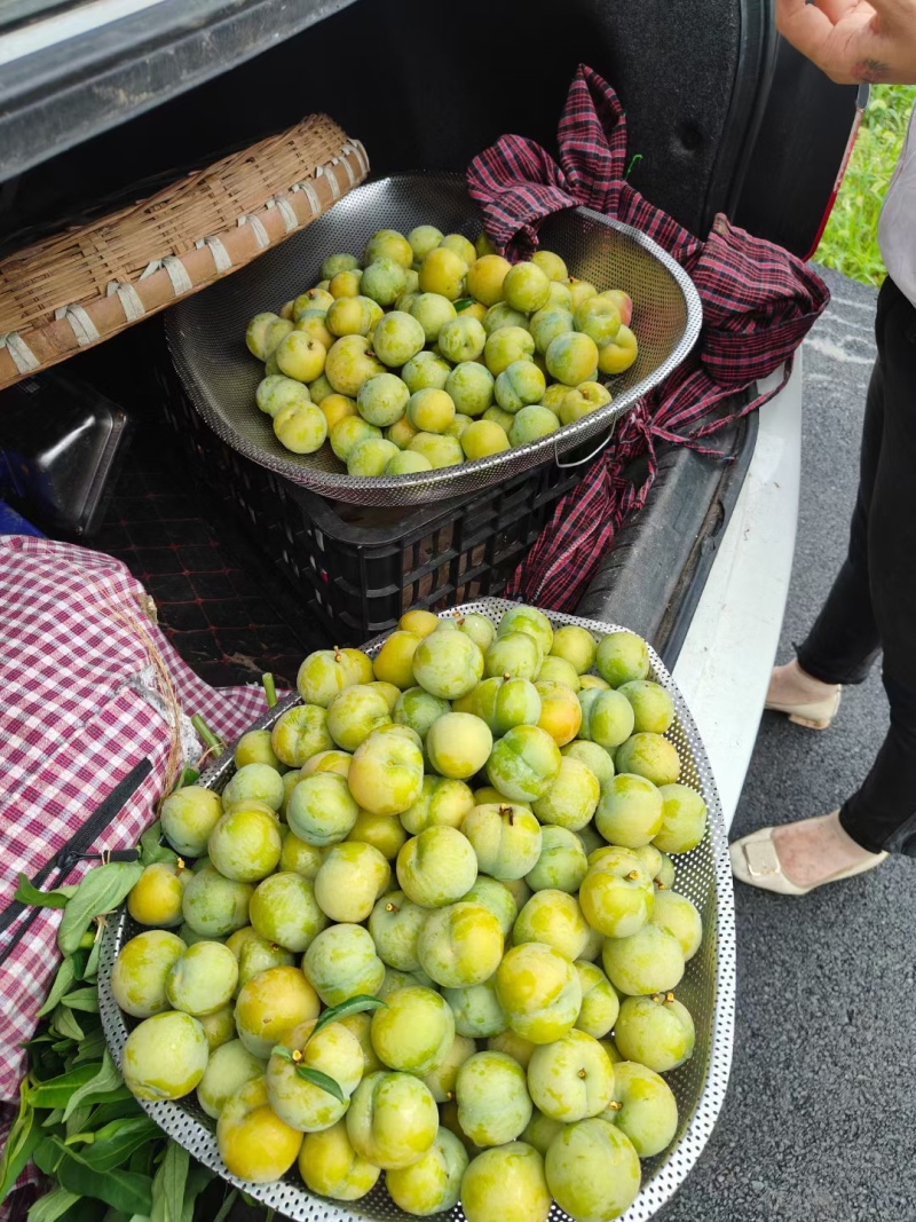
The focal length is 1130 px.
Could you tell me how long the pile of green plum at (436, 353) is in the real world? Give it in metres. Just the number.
0.311
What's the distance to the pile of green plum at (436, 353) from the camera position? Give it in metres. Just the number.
0.970
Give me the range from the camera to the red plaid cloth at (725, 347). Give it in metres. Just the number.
0.984
